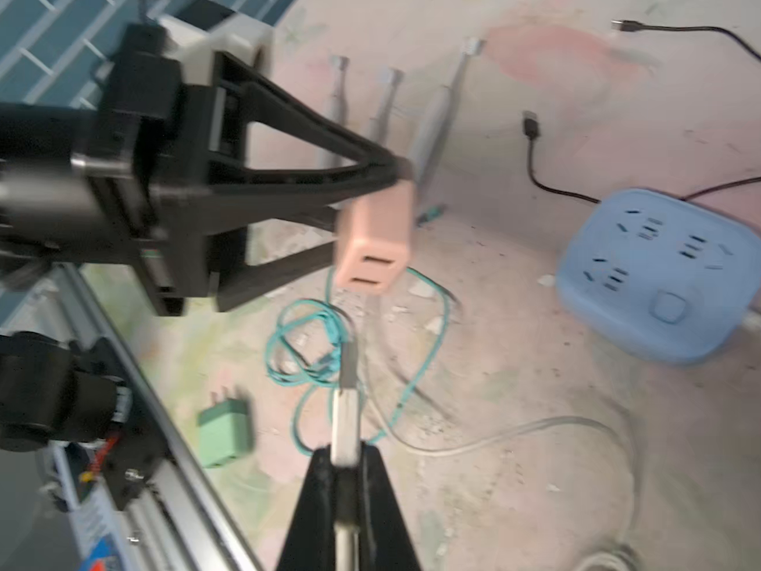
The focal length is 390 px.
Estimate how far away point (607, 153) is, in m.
0.339
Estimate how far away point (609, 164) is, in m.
0.333
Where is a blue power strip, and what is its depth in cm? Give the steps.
Pixel: (663, 266)
Endpoints: (622, 347), (695, 205)
Apparent size = √((695 - 622)² + (347 - 205)²) = 160 px
Physical size ≈ 10.4 cm
Depth = focal length · physical size / apparent size = 390 · 10.4 / 160 = 25.4 cm
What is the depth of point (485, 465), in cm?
27.7
